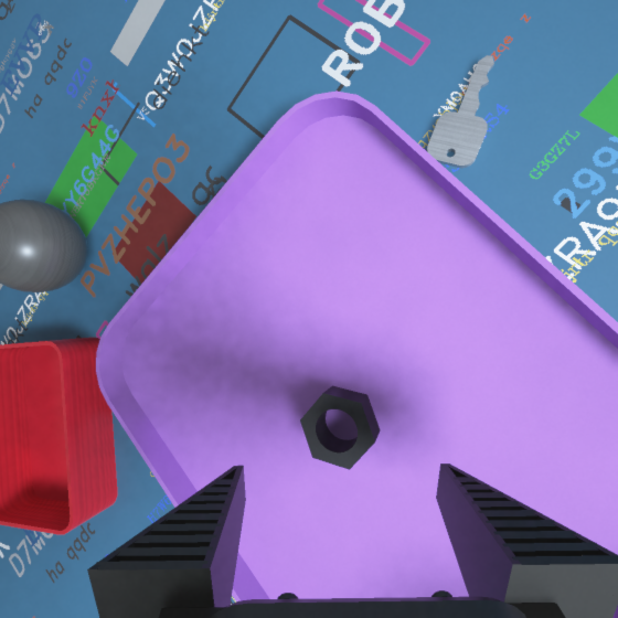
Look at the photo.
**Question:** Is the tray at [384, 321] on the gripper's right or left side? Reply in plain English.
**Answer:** The lateral correction needed for the tray at [384, 321] is to the right.

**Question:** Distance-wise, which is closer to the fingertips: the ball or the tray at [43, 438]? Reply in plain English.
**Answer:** The hand is nearer to either the ball or the tray at [43, 438], and that one is the ball.

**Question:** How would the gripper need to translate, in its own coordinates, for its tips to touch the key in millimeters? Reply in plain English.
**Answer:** Seen from the gripper's frame, the fingertips reach the key by moving 60 mm to the right, 130 mm up and 77 mm forward.

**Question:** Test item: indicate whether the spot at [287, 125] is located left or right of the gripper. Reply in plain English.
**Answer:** Compared with the jaws, the spot at [287, 125] is off to the left.

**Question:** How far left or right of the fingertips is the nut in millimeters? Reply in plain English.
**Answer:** The sideways correction needed to align the end effector with the nut is 2 mm to the left.

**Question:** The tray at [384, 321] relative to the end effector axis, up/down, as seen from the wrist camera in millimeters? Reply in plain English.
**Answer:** The gripper's vertical error to the tray at [384, 321], expressed in its own frame, is 40 mm up.

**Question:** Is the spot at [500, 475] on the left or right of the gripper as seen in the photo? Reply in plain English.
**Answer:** To bring the tool in line with the spot at [500, 475], nudge it right.

